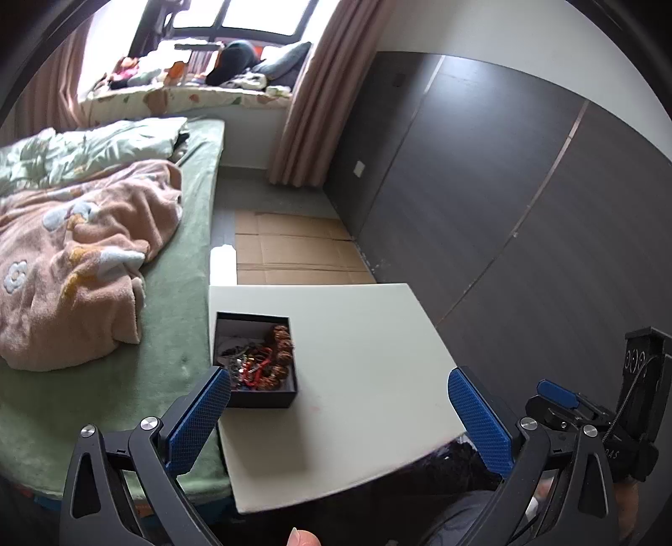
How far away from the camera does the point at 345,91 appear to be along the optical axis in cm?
127.8

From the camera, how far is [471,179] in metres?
0.777

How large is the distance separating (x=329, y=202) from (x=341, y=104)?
724 mm

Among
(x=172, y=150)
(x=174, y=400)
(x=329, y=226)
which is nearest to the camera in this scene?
(x=174, y=400)

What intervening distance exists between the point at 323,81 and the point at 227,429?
172.8cm

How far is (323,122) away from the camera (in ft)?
4.616

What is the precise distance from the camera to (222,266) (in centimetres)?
105.3

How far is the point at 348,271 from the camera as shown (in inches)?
51.58

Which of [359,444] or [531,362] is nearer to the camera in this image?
[359,444]

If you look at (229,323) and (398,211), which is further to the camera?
(398,211)

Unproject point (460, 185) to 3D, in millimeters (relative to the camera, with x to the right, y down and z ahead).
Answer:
(453, -393, 824)

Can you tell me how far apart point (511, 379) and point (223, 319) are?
0.810 m

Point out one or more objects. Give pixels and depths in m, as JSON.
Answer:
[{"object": "worktop", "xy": [370, 357], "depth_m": 0.431}]

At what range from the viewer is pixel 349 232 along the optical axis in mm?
1564

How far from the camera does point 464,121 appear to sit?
29.66 inches

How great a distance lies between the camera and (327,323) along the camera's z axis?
1.491 feet

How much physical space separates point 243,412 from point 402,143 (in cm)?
126.0

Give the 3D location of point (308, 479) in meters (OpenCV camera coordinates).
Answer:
(-0.036, 0.233, 0.259)
